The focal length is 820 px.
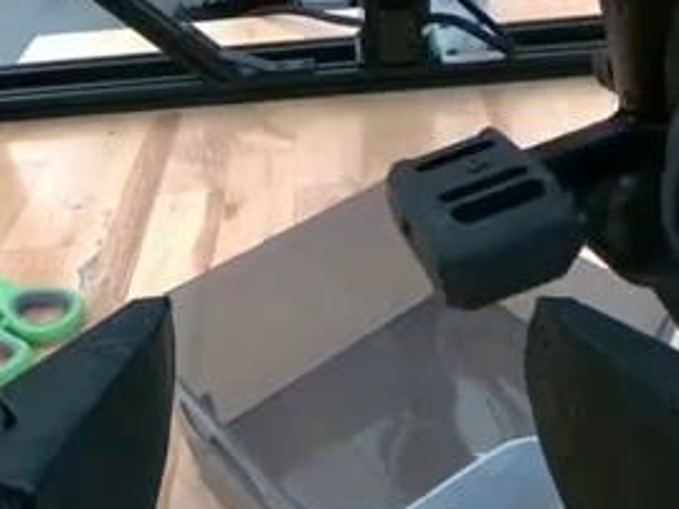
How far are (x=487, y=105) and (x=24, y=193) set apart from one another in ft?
1.14

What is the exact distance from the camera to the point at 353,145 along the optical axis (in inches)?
23.06

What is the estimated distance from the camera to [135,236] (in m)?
0.52

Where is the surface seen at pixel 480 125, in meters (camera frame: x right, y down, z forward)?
(0.100, -0.094, 0.595)

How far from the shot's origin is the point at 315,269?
0.39 metres

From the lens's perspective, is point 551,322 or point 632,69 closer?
point 551,322

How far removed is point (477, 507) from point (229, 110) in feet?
1.43

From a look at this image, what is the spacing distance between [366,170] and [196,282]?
240 mm

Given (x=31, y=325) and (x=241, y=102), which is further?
(x=241, y=102)

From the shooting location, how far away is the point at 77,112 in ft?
2.15

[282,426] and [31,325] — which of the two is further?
[31,325]

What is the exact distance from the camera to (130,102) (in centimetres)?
65.1

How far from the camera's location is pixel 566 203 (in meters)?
0.18

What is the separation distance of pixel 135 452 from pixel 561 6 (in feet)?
2.39

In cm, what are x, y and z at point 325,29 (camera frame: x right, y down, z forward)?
(-1.4, -20.5, 73.2)

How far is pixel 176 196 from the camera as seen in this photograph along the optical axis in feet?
1.81

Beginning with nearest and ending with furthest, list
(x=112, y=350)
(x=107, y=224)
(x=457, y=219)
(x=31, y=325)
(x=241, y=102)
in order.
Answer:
(x=112, y=350), (x=457, y=219), (x=31, y=325), (x=107, y=224), (x=241, y=102)

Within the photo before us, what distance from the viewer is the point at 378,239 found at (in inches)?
16.07

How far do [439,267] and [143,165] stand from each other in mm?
440

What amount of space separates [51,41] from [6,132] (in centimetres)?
16.3

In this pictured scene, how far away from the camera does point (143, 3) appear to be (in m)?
0.60

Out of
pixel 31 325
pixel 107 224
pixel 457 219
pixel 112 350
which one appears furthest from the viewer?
pixel 107 224

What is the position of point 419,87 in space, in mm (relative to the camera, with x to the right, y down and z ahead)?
(62, -133, 647)
